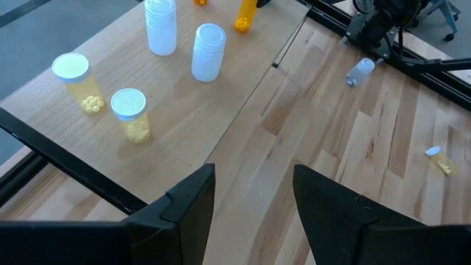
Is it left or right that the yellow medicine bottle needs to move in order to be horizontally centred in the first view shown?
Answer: Right
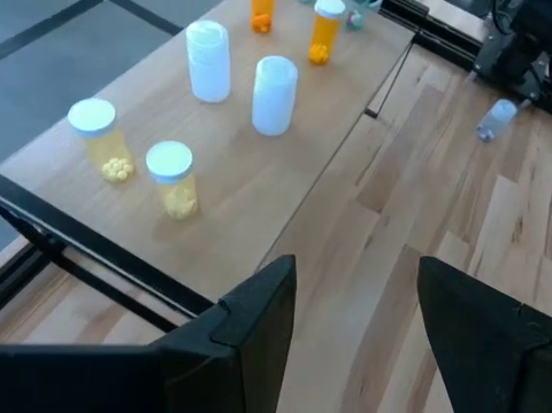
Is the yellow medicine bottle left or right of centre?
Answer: Left
